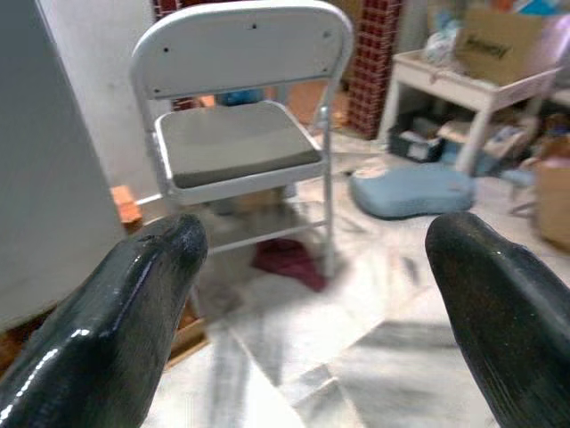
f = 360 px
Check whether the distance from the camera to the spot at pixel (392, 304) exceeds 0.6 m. yes
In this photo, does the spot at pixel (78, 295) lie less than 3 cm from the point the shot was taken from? no
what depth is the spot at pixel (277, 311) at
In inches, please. 39.0 in
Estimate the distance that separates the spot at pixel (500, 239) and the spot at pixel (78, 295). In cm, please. 8.4 cm
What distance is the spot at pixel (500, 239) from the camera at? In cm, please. 7.6 cm
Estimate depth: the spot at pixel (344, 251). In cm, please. 117.6 cm
